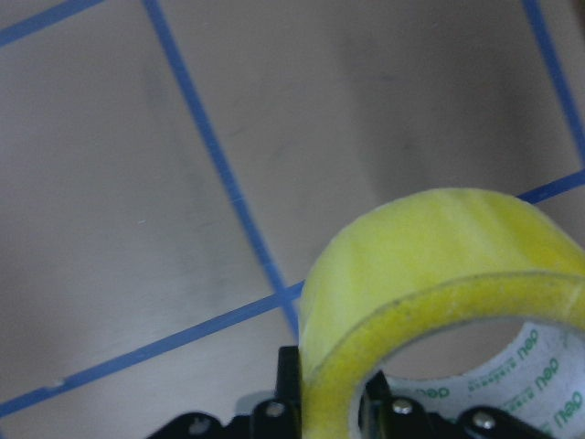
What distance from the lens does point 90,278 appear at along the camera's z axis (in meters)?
0.30

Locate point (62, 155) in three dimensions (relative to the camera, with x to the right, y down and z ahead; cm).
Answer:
(-15.9, -4.5, 29.2)

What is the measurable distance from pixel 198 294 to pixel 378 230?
0.660ft

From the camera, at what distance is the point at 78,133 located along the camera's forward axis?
11.41 inches

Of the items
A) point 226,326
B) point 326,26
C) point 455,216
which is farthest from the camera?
point 226,326

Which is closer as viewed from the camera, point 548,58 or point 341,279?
point 341,279

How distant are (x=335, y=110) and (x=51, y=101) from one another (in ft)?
0.63

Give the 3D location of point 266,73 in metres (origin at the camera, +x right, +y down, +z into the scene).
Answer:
(-0.018, -0.099, 0.286)

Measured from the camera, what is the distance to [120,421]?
0.32 metres

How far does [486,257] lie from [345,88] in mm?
203

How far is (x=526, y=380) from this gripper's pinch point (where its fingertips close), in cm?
7.8

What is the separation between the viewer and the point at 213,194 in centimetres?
29.6

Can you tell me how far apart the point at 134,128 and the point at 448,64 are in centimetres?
21.8

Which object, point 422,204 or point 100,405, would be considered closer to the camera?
point 422,204

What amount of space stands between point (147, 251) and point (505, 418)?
0.827 feet

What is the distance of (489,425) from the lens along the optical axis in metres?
0.10

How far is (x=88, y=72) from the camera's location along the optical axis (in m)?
0.28

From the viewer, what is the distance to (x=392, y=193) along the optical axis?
11.71 inches

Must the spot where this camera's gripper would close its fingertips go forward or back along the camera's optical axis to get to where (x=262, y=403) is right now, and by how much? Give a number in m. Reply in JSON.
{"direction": "back", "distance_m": 0.045}

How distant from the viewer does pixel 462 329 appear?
0.31m

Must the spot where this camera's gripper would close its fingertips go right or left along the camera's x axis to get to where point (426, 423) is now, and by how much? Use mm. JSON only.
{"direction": "right", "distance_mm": 21}

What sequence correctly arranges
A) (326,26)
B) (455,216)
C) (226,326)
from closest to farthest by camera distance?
(455,216) → (326,26) → (226,326)

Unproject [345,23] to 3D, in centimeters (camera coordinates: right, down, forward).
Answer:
(3.4, -13.2, 28.3)

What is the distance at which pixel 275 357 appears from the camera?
1.024 feet

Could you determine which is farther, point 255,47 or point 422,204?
point 255,47

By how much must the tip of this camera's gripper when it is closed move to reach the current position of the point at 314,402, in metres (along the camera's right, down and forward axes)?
(-0.006, -0.005, -0.037)

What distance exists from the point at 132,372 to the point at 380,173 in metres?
0.23
